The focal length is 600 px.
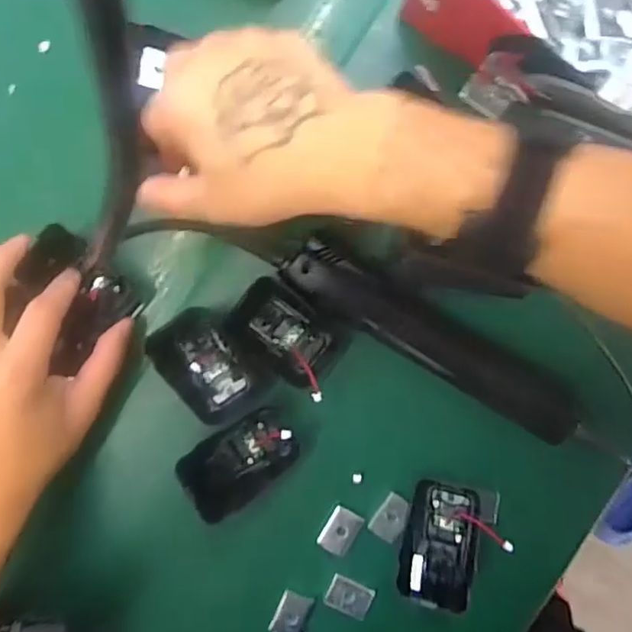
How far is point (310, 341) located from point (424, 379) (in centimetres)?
7.7

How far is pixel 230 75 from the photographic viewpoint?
25.6cm

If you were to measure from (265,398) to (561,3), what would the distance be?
28.9 centimetres

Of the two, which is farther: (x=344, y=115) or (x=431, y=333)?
(x=431, y=333)

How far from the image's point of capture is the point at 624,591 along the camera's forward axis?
1087 mm

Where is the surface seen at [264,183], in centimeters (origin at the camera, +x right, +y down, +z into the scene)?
(-2.3, -5.9, 25.9)

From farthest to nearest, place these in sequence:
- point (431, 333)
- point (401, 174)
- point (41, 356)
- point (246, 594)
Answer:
point (246, 594), point (431, 333), point (41, 356), point (401, 174)

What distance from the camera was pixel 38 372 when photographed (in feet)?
1.053

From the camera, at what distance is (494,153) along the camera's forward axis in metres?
0.237

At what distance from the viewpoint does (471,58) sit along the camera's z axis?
0.359 metres

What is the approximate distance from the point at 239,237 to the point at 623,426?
0.260 metres

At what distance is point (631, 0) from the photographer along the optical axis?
327 mm

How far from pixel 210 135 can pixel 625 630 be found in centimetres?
117.4

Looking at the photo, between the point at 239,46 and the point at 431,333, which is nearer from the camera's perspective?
the point at 239,46

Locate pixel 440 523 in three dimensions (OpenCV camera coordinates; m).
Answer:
(0.077, 0.129, 0.388)

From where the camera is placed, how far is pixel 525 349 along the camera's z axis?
36.6cm

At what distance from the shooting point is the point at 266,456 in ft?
1.251

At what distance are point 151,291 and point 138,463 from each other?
0.122m

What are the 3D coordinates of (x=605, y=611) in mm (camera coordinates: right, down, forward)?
(505, 512, 1104)

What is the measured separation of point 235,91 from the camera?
10.07 inches

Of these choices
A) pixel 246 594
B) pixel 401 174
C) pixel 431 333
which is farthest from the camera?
pixel 246 594

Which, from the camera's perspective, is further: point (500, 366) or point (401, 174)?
point (500, 366)

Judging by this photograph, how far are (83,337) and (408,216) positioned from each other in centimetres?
23.9
